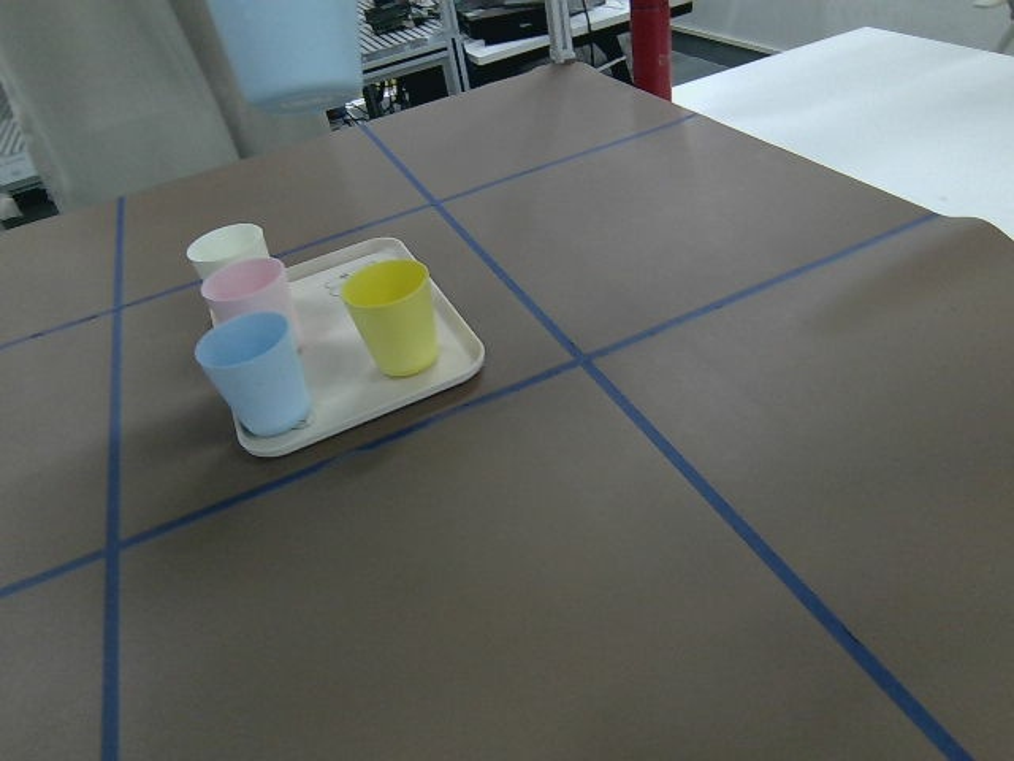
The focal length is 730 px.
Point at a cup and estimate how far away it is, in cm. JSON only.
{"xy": [388, 300], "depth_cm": 65.5}
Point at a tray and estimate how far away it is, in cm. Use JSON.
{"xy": [350, 392], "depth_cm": 64.9}
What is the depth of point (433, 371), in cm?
65.1
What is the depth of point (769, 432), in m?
0.530
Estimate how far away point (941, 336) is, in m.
0.578
